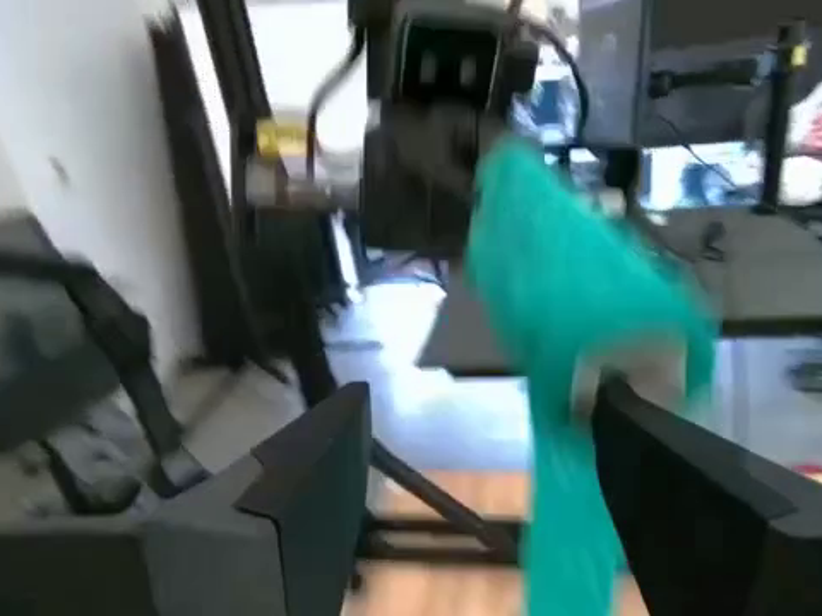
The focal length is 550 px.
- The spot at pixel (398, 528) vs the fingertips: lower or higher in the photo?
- lower
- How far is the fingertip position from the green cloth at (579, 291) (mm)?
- 29 millimeters
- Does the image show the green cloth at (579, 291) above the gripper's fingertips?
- yes
